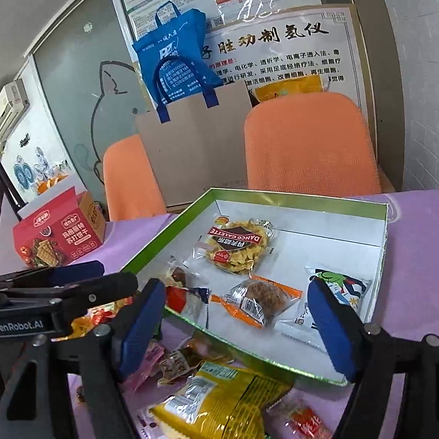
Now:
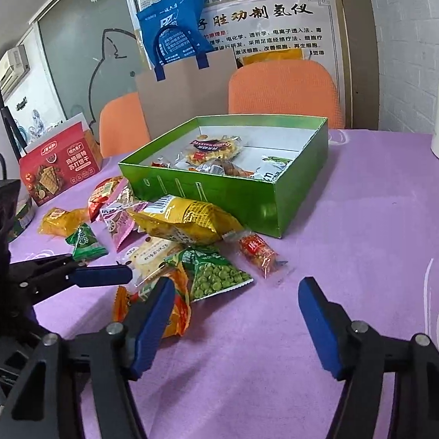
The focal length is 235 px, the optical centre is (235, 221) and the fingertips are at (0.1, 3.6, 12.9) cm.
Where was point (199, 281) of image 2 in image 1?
out of view
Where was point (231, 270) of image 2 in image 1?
out of view
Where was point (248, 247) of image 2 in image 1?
[301, 430]
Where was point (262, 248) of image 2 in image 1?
[317, 432]
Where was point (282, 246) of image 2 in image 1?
[337, 412]
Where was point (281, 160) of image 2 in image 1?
[334, 278]
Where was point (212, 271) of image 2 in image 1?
out of view
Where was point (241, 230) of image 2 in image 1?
[287, 392]
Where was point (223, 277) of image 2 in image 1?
out of view
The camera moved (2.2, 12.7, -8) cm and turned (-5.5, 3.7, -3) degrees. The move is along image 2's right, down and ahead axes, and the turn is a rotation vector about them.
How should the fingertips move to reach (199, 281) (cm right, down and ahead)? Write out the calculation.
Same point in image 1: out of view, so can't triangulate
Depth by eye ≈ 19.1 cm
Right of the camera = (x − centre x) × depth ÷ focal length = (199 − 235) × 19.1 ÷ 235 = -2.9 cm
Down from the camera = (y − centre y) × depth ÷ focal length = (281 − 221) × 19.1 ÷ 235 = 4.9 cm
Offset = (right, down, depth) − fingertips = (-2.9, 4.9, 19.1) − (0.1, 3.6, 12.9) = (-3.0, 1.3, 6.2) cm
Is that point where the fingertips would close? no
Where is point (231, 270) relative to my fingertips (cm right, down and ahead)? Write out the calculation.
Same point in image 1: out of view, so can't triangulate
Depth by eye ≈ 20.5 cm
Right of the camera = (x − centre x) × depth ÷ focal length = (231 − 235) × 20.5 ÷ 235 = -0.3 cm
Down from the camera = (y − centre y) × depth ÷ focal length = (270 − 221) × 20.5 ÷ 235 = 4.3 cm
Offset = (right, down, depth) − fingertips = (-0.3, 4.3, 20.5) − (0.1, 3.6, 12.9) = (-0.4, 0.7, 7.6) cm
Is that point where the fingertips would close? no
